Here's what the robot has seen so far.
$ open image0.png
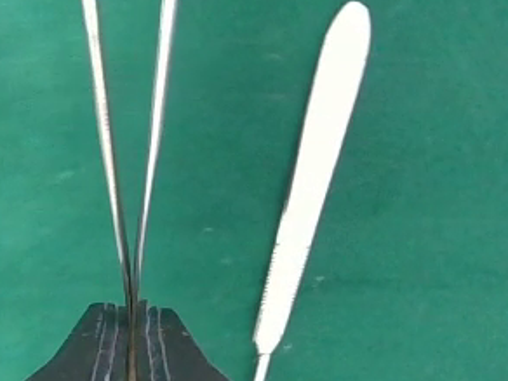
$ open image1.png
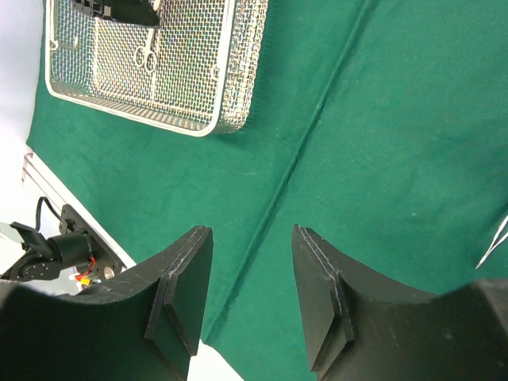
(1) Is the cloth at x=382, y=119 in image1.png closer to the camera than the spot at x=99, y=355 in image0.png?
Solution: No.
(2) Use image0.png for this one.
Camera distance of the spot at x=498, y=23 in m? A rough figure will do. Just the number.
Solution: 0.19
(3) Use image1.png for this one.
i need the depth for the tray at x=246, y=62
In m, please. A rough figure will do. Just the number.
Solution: 0.32
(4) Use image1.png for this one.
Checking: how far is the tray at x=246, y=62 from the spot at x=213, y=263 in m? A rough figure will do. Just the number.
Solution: 0.25
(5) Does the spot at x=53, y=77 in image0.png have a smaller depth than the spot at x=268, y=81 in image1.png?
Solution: Yes.
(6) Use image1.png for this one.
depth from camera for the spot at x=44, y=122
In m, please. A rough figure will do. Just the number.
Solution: 0.64
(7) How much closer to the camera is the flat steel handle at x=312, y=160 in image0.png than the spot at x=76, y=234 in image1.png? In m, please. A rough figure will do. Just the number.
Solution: 0.37
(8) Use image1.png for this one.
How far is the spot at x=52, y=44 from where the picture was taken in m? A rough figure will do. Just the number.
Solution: 0.46
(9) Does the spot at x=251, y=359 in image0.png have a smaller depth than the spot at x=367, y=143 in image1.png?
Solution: Yes.
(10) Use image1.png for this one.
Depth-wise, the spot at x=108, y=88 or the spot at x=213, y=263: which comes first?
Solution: spot at x=213, y=263
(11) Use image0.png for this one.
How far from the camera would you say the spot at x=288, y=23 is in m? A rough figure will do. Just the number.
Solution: 0.17
